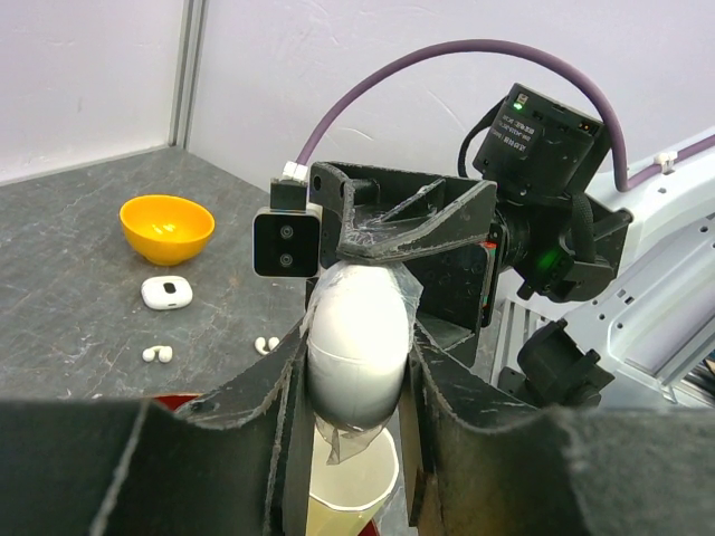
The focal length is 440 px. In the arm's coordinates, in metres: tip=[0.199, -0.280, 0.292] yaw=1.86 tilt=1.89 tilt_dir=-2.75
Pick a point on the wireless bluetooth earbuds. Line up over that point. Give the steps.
Wireless bluetooth earbuds: pixel (158, 353)
Spot straight below the gripper: (359, 324)
Error right in the image ≈ -0.137 m
Error up in the image ≈ 0.222 m (as if seen from straight overhead; perspective puts the point's pixel below the landing spot)
Image right, in the arm's axes = (cos(yaw), sin(yaw)) = (cos(1.86), sin(1.86)) = (-0.285, 0.958)
Image up, in the arm's axes = (-sin(yaw), cos(yaw)) = (-0.958, -0.285)
Move = error right × image right + error up × image up = -0.137 × (-0.285, 0.958) + 0.222 × (-0.958, -0.285) = (-0.174, -0.195) m
Goal = tip + move = (0.199, -0.280) + (-0.174, -0.195) = (0.025, -0.475) m
Distance to move = √((-0.174)² + (-0.195)²) = 0.261 m
Lined up already (within 0.02 m)? 0.261 ≥ 0.02, so no
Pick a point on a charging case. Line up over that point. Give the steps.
Charging case: pixel (167, 294)
Spot straight below the gripper: (359, 324)
Error right in the image ≈ -0.156 m
Error up in the image ≈ 0.293 m
Image right, in the arm's axes = (cos(yaw), sin(yaw)) = (cos(1.86), sin(1.86)) = (-0.285, 0.958)
Image up, in the arm's axes = (-sin(yaw), cos(yaw)) = (-0.958, -0.285)
Move = error right × image right + error up × image up = -0.156 × (-0.285, 0.958) + 0.293 × (-0.958, -0.285) = (-0.236, -0.233) m
Goal = tip + move = (0.199, -0.280) + (-0.236, -0.233) = (-0.037, -0.513) m
Distance to move = √((-0.236)² + (-0.233)²) = 0.332 m
Lined up already (within 0.02 m)? 0.332 ≥ 0.02, so no
